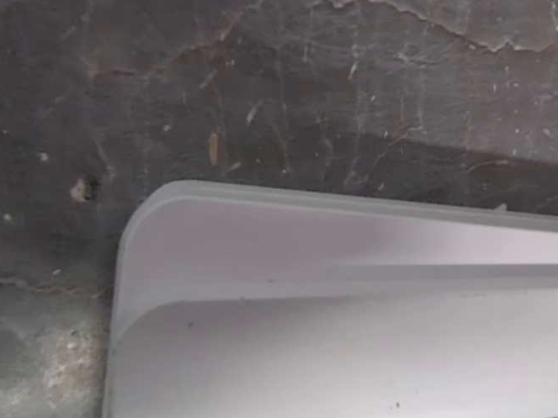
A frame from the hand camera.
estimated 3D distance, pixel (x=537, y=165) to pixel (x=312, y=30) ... 83 millimetres
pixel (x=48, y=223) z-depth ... 133 millimetres
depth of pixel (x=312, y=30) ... 140 millimetres
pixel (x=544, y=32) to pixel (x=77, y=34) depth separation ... 34 millimetres
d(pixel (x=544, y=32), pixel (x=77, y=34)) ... 128 millimetres
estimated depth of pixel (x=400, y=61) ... 149 millimetres
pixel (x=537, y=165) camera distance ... 170 millimetres
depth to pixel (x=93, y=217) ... 136 millimetres
